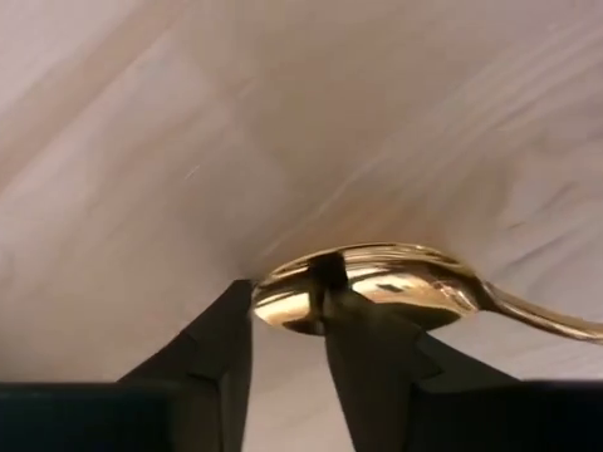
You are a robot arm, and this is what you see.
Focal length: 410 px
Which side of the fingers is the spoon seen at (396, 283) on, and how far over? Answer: right 26 mm
